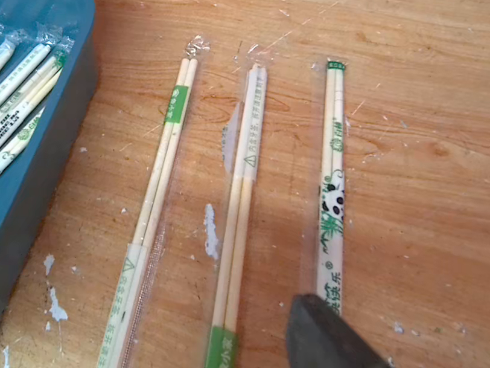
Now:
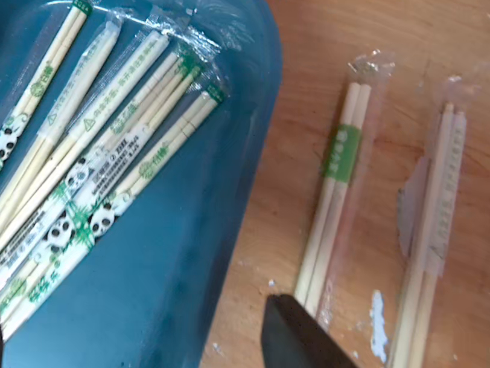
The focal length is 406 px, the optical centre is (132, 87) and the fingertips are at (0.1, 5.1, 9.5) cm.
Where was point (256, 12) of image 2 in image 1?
out of view
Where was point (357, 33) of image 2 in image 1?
[189, 32]
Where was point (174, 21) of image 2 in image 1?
[52, 34]
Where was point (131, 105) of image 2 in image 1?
[18, 93]
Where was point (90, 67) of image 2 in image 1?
out of view
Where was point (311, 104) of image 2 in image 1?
[157, 80]
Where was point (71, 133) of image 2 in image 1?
out of view
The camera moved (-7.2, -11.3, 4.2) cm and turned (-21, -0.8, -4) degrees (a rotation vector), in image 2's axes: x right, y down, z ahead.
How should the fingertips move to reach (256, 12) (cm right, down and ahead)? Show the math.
In image 1: out of view, so can't triangulate
Estimated depth: about 16.9 cm
Right of the camera: about 5.2 cm
Down from the camera: about -2.9 cm
Offset = (right, down, depth) - fingertips = (5.2, -2.9, 16.9) - (0.1, 5.1, 9.5) = (5.1, -8.0, 7.4) cm
Between the fingers? no
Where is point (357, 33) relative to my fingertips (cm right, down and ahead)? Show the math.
In image 1: (189, 32)
Lens distortion: small
Corrected for the turn = (189, 32) rotated by (21, 0.8, 4) degrees = (212, -130)
Parallax in y = -130 - 33 = -163 px
Pixels from centre = -130 - 87 = -217 px
Depth = (focal length * move down - pixels from centre * move ahead) / parallax = (406 * (-11.3) - (-217) * 4.2) / (-163) = (-4587.8 - (-911.4)) / (-163) = -3676.4 / (-163) = 22.6 cm
Right of the camera: about 12.6 cm
Down from the camera: about -2.8 cm
Offset = (right, down, depth) - fingertips = (12.6, -2.8, 22.6) - (0.1, 5.1, 9.5) = (12.5, -7.9, 13.1) cm
Between the fingers? no
